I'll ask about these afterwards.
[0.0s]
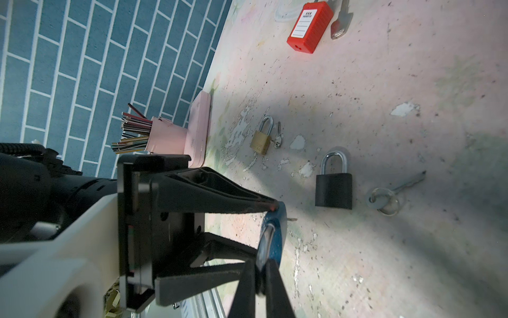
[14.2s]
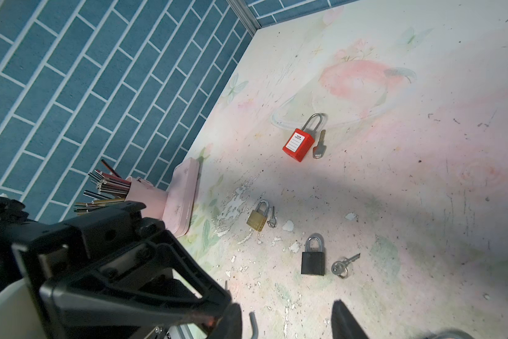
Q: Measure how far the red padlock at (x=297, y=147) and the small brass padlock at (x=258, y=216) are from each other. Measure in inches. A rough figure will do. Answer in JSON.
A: {"result_in": 5}
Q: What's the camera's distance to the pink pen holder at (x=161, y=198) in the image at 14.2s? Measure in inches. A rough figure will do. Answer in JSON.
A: {"result_in": 22}
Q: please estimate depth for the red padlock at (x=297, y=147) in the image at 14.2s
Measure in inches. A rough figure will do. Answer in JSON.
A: {"result_in": 14}
